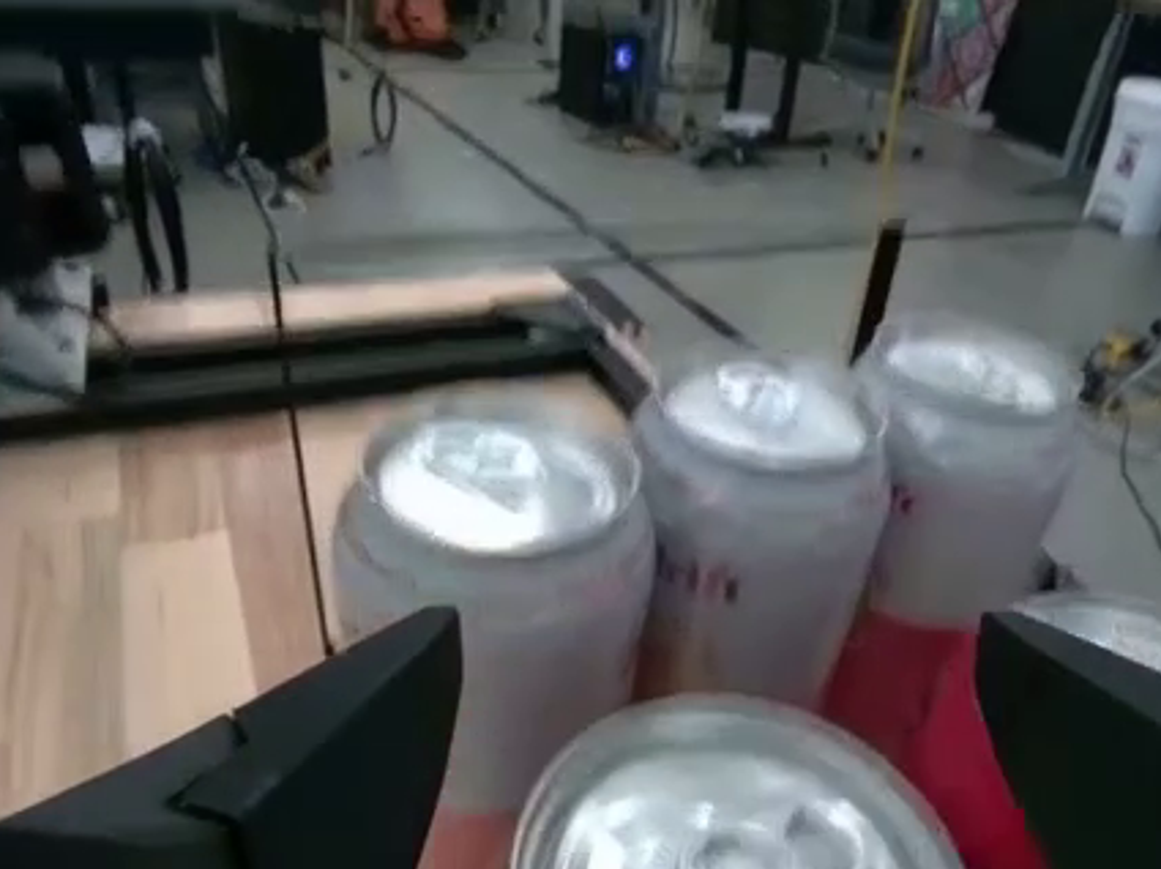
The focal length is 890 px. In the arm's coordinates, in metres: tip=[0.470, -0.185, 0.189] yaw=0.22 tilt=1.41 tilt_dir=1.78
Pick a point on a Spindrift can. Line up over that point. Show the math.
Spindrift can: pixel (495, 520)
Spot straight below the gripper: (707, 752)
Gap right in the picture ≈ -0.036 m
Gap up in the picture ≈ 0.054 m
Picture right, in the arm's axes = (cos(yaw), sin(yaw)) = (cos(0.22), sin(0.22)) = (0.976, 0.218)
Picture up, in the arm's axes = (-sin(yaw), cos(yaw)) = (-0.218, 0.976)
Move = gap right * picture right + gap up * picture up = -0.036 * (0.976, 0.218) + 0.054 * (-0.218, 0.976) = (-0.047, 0.045) m
Target = tip + move = (0.470, -0.185) + (-0.047, 0.045) = (0.423, -0.140) m
Length of the move = sqrt((-0.047)^2 + 0.045^2) = 0.065 m
Lined up already (within 0.02 m)? 0.065 >= 0.02, so no
